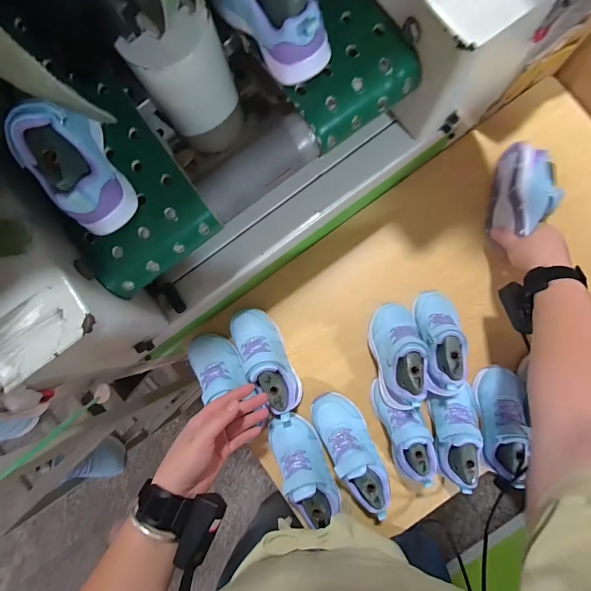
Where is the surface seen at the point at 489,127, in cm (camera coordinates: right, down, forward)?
(34.9, -30.2, 61.6)

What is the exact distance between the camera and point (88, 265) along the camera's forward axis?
1.190ft

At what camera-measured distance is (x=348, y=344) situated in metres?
0.598

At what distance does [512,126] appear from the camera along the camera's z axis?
0.613 metres

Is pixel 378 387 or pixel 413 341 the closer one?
pixel 413 341

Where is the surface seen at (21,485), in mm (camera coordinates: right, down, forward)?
(-407, 281, 509)

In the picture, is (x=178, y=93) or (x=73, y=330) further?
(x=178, y=93)

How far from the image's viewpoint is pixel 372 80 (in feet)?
1.210

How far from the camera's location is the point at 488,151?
601 mm

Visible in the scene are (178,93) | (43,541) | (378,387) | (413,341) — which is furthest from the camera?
(43,541)

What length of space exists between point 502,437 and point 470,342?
150mm

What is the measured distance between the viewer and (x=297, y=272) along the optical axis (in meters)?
0.609

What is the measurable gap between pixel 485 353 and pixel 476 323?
5.1 centimetres

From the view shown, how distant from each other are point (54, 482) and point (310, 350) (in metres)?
0.449

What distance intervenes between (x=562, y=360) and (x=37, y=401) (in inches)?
21.59

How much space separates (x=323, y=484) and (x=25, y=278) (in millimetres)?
466

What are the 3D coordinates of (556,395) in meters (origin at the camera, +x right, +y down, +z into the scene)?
(0.265, 0.102, 0.347)

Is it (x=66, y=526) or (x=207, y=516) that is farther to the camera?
(x=66, y=526)

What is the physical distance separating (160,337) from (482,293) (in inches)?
20.40

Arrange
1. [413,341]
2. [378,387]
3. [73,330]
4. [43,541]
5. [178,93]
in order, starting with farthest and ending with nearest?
[43,541] → [378,387] → [413,341] → [178,93] → [73,330]

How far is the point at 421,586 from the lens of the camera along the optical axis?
252mm

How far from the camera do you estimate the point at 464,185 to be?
59.4 cm

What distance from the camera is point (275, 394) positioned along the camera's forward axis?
0.512 metres
